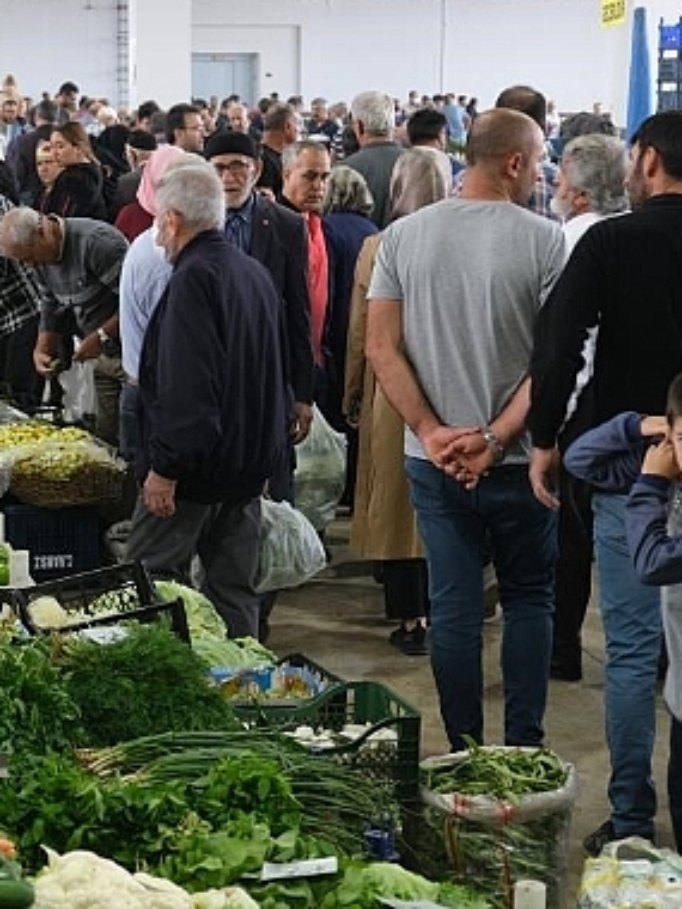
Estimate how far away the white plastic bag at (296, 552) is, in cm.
725.0
